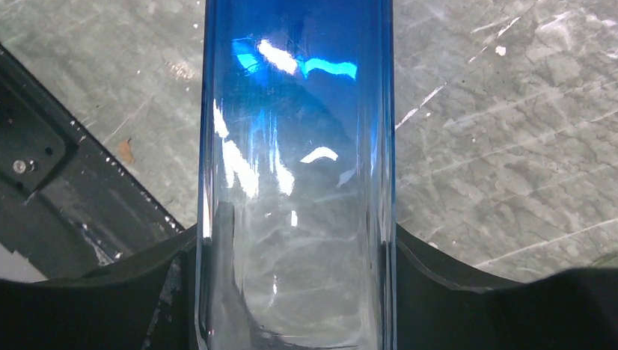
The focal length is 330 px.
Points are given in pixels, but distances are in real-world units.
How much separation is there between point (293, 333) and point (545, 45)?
0.773 feet

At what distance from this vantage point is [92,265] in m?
0.27

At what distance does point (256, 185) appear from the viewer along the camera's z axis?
0.10 m

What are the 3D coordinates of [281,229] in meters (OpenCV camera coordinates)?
(-0.008, 0.016, 0.096)

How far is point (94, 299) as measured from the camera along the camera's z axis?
56 mm

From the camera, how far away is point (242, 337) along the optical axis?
9.6 cm

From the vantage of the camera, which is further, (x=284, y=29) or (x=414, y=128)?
(x=414, y=128)

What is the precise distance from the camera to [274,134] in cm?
9.7

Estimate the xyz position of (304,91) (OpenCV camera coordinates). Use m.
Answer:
(-0.001, -0.025, 0.098)

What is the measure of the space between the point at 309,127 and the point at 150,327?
0.07 metres

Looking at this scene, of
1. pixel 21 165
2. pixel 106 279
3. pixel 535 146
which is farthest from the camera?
pixel 21 165

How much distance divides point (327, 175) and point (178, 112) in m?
0.18

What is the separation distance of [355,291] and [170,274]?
2.01 inches

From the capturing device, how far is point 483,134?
0.728ft

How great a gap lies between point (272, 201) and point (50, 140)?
0.793ft

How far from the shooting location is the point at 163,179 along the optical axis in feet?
0.83

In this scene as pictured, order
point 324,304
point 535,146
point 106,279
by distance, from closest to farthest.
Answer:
point 106,279
point 324,304
point 535,146

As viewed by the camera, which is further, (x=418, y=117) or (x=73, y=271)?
(x=73, y=271)

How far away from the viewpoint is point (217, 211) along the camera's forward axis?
0.10m

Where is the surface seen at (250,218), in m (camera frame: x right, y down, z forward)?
(-0.017, 0.013, 0.097)

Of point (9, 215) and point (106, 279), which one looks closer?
point (106, 279)

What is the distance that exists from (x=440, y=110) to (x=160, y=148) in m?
0.21

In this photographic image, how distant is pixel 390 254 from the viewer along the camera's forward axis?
4.10 inches
